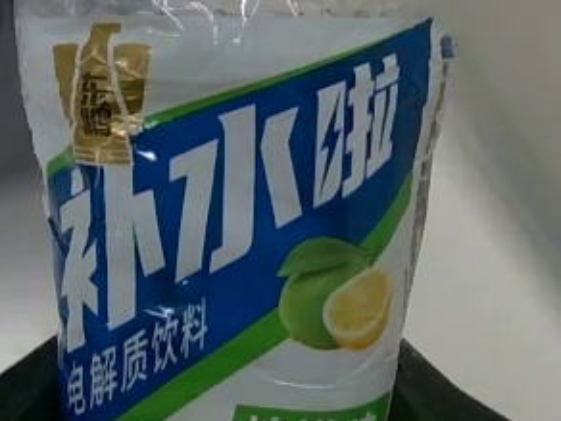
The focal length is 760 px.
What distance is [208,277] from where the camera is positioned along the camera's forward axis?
0.306 ft

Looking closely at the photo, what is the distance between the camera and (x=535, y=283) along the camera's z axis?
0.56 metres

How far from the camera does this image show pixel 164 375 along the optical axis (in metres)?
0.10

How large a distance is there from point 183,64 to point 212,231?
0.02m

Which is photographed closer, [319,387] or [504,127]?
[319,387]

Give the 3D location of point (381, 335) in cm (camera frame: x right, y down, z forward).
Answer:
(1.3, 1.6, 9.8)

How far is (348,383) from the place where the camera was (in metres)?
0.10

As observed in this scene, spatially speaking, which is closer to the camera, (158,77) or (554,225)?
(158,77)

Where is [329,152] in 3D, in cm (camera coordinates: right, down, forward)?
(0.6, -0.7, 8.8)

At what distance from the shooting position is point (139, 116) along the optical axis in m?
0.09

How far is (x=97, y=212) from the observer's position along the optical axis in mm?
92

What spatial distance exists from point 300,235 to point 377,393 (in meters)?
0.03

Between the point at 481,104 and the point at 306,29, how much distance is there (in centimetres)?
49.7

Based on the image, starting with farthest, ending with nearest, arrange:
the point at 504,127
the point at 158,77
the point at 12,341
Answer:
the point at 504,127
the point at 12,341
the point at 158,77

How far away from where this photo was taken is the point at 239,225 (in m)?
0.09

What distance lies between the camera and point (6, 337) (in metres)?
0.44

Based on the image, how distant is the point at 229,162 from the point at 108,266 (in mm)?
21

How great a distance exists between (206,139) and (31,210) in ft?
1.34

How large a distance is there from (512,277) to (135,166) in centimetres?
50.0

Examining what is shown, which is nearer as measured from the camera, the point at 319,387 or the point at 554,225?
the point at 319,387

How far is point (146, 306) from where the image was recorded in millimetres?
95

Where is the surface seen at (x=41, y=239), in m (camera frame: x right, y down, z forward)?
(-0.149, 0.018, 0.464)

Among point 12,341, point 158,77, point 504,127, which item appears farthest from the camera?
point 504,127
